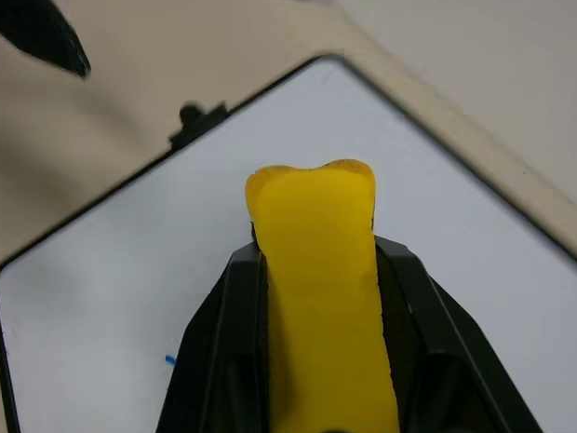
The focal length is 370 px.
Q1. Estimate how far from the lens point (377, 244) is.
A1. 92 millimetres

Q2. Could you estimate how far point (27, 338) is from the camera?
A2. 154 millimetres

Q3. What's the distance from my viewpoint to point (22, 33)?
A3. 145 millimetres

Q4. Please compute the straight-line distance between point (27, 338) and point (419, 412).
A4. 163 millimetres

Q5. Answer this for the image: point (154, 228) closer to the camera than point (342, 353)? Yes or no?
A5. no

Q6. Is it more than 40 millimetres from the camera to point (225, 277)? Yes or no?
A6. yes

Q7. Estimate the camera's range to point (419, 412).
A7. 67 millimetres

